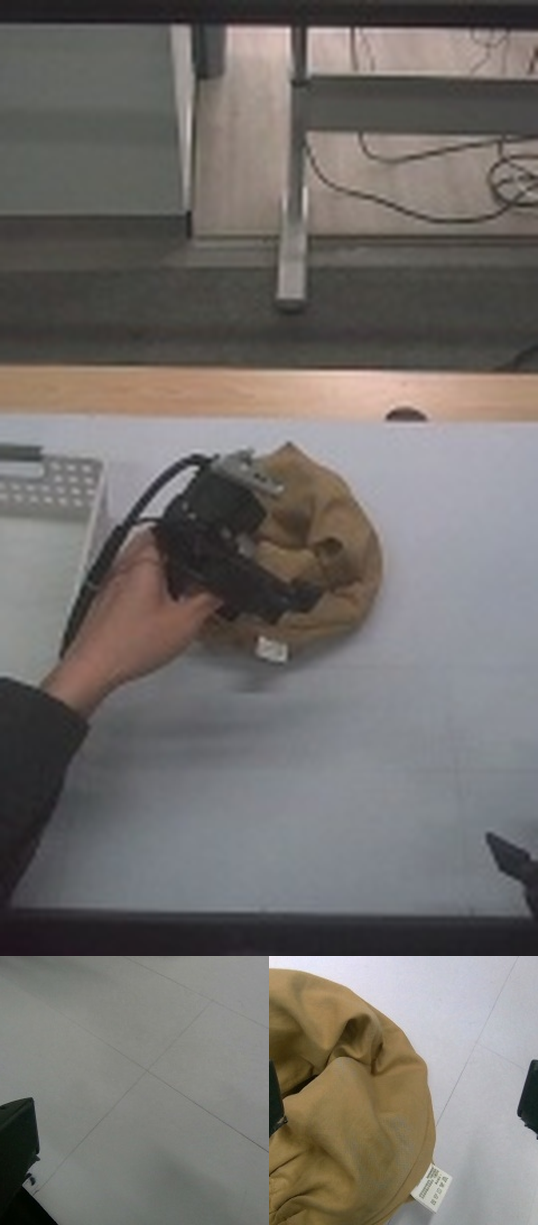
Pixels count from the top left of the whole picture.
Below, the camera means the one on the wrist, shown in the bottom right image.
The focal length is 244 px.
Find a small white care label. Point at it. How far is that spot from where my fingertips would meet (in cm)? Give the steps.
Where the fingertips would meet: pixel (392, 1079), depth ≈ 10.8 cm
Small white care label: pixel (432, 1187), depth ≈ 14.4 cm
Forward = object depth - fingertip depth = 14.4 - 10.8 = 3.6 cm
Right of the fingertips ≈ 2.5 cm
Down from the fingertips ≈ 6.2 cm
Straight-line distance = sqrt(forward^2 + right^2 + down^2) = sqrt(3.6^2 + 2.5^2 + 6.2^2) = 7.6 cm
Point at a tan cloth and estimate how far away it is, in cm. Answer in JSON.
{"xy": [330, 1095], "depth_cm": 13.2}
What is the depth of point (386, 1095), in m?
0.16
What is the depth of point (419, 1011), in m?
0.25
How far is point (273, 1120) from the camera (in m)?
0.08
